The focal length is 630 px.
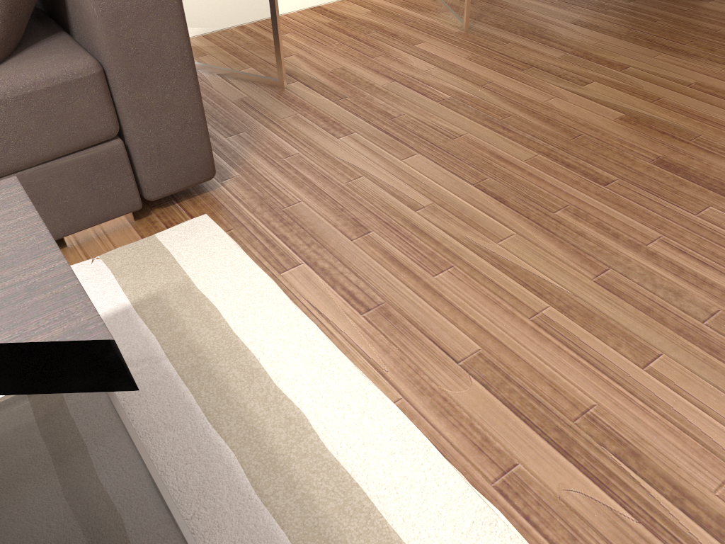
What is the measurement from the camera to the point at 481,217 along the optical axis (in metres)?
2.03

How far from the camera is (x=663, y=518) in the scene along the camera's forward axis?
1235mm

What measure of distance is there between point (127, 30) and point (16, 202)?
786mm

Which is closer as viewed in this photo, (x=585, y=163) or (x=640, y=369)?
(x=640, y=369)

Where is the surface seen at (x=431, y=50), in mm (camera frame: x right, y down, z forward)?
(346, -1107, 3143)

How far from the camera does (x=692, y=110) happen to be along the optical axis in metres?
2.57

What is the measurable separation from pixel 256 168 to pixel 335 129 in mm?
402

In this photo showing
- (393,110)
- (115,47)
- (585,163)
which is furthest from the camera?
(393,110)

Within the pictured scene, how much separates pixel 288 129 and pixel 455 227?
92cm

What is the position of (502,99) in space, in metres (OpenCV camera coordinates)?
(0.60, -0.74, 2.69)

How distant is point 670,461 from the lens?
1.33m

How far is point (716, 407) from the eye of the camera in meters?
1.43

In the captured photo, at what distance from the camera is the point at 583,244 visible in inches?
75.2

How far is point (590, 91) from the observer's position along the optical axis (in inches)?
107

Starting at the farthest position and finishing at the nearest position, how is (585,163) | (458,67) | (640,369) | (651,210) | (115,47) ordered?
(458,67), (585,163), (651,210), (115,47), (640,369)

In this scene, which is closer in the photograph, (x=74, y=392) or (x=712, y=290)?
(x=74, y=392)

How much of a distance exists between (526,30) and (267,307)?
239 centimetres

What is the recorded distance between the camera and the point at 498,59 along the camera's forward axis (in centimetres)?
304

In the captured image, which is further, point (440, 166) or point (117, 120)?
point (440, 166)

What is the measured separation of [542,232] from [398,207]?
1.54 ft

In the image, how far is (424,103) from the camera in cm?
268

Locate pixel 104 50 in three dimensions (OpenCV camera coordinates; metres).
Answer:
(-0.71, -0.61, 1.72)

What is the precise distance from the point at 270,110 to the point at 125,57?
959 mm
